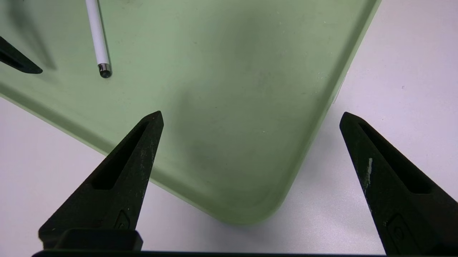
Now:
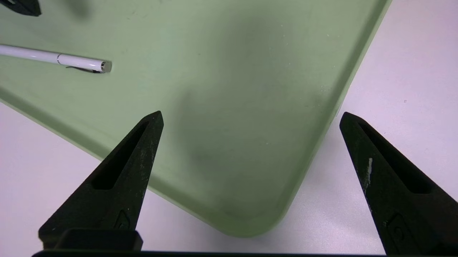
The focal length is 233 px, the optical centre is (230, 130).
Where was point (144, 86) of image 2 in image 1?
[144, 83]
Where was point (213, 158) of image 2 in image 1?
[211, 150]
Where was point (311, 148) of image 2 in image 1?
[305, 140]
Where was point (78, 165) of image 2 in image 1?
[82, 159]
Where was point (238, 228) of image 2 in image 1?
[235, 218]
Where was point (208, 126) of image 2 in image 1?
[206, 120]
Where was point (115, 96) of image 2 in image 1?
[117, 93]
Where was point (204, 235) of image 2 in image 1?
[203, 225]
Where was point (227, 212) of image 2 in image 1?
[225, 203]
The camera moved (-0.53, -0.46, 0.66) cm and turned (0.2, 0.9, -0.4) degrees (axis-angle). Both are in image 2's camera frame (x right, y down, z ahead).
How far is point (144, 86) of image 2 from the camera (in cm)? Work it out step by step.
In image 1: (144, 83)
Lens distortion: small
Without the rotation = (144, 83) rotated by (-0.2, -0.9, 0.4) degrees = (140, 83)
Shift in x = 140 - 144 = -4 px, too small to triangulate
Estimated depth ≈ 19.3 cm
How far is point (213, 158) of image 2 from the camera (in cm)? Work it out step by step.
In image 1: (211, 150)
Lens distortion: small
Without the rotation = (211, 150) rotated by (-0.2, -0.9, 0.4) degrees = (207, 151)
Shift in y = 151 - 158 = -7 px, too small to triangulate
Estimated depth ≈ 18.0 cm
